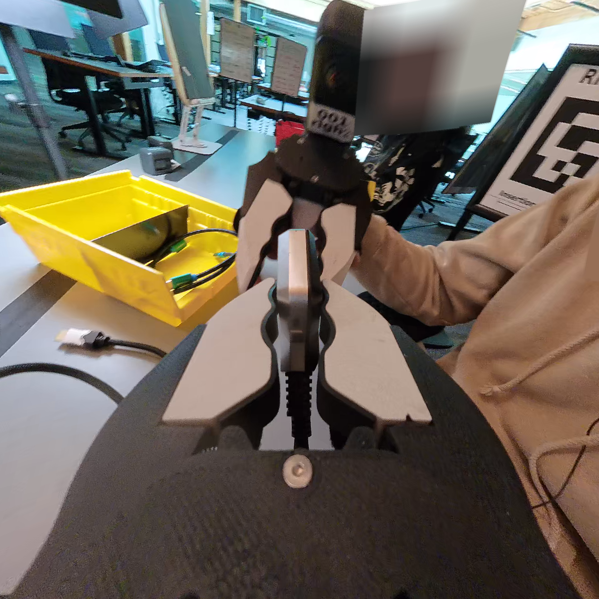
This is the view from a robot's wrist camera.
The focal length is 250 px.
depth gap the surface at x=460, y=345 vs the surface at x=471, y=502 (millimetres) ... 403
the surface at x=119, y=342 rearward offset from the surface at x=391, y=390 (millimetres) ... 242
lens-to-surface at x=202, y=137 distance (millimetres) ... 1182
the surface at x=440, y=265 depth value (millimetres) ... 398
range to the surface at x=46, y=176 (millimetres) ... 2105
